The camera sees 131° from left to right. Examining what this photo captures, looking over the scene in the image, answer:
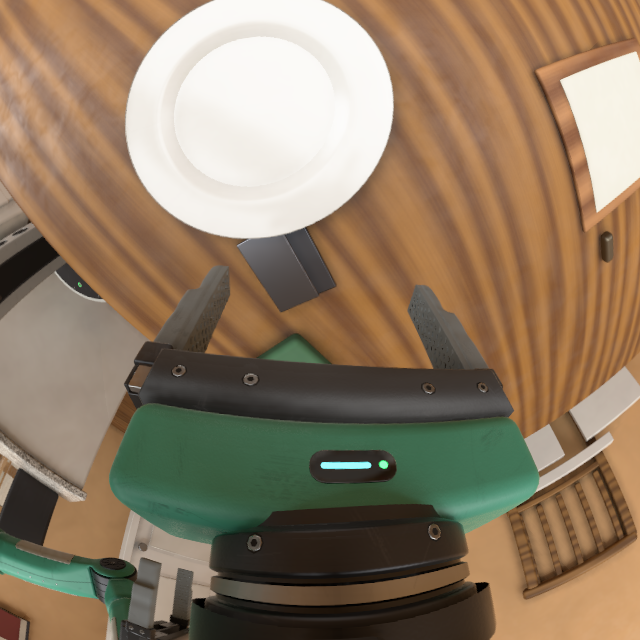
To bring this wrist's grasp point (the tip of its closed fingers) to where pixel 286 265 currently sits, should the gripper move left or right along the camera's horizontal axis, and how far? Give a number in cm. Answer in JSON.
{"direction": "left", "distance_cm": 3.5}

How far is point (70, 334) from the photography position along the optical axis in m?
0.885

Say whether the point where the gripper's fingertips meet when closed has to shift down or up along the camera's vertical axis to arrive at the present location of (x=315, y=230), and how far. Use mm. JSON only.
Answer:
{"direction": "up", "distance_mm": 68}

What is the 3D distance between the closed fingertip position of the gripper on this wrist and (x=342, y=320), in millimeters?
164

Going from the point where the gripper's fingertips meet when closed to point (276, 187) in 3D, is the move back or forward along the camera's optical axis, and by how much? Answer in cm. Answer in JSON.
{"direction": "forward", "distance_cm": 6.3}

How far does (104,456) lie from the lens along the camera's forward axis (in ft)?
5.419

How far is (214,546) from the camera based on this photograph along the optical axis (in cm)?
4.3

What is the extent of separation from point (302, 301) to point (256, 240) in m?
0.082

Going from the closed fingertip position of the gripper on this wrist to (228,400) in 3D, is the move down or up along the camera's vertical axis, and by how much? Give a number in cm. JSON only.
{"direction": "down", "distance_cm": 3.9}

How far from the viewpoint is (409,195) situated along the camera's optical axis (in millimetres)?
240

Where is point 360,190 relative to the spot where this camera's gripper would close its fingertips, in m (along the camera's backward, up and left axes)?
(-0.075, 0.101, -0.036)

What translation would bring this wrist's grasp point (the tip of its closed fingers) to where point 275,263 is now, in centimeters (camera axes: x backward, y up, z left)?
(-10.8, 3.7, 4.6)

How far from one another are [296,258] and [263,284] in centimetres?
4.6

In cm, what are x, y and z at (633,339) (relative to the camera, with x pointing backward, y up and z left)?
(-37.9, -4.9, -78.9)

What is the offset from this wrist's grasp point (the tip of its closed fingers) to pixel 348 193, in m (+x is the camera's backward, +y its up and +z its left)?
(-0.060, 0.091, -0.023)

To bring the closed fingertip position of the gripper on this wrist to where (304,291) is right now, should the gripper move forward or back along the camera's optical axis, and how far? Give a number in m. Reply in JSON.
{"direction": "forward", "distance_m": 0.127}

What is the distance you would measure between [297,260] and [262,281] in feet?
0.143

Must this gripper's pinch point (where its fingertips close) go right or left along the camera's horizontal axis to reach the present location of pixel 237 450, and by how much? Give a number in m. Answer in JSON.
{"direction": "left", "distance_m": 0.019}

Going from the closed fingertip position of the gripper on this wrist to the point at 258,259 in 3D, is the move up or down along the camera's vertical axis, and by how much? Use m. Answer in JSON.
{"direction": "up", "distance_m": 0.041}

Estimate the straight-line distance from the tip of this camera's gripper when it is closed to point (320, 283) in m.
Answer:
0.128
